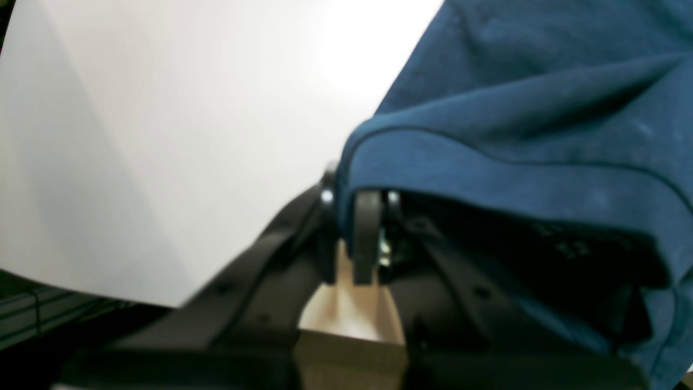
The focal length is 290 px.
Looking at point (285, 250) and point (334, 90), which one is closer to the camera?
point (285, 250)

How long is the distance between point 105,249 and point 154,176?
5.5 centimetres

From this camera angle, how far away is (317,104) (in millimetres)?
154

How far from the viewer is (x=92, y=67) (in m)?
0.177

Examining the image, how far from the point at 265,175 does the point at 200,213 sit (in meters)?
0.044

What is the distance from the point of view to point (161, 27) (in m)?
0.170

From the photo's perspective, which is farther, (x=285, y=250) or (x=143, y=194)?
(x=143, y=194)

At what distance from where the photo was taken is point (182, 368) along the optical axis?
0.039 meters

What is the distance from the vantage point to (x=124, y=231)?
172 millimetres

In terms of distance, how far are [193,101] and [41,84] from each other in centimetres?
11.1

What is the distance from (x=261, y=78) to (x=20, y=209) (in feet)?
0.598

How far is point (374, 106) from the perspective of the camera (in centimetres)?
14.9

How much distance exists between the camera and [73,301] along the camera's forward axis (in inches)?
19.04

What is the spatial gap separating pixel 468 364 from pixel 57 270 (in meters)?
0.244

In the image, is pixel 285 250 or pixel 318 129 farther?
pixel 318 129

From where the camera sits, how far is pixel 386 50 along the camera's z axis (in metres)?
0.149

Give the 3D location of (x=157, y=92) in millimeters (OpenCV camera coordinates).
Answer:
(-113, -61, 169)

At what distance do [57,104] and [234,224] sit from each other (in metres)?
0.143

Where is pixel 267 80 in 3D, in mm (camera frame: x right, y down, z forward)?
(-46, -63, 159)

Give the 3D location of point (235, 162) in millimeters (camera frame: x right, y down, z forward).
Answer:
(-64, -19, 162)

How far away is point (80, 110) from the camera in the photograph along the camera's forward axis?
0.178 metres
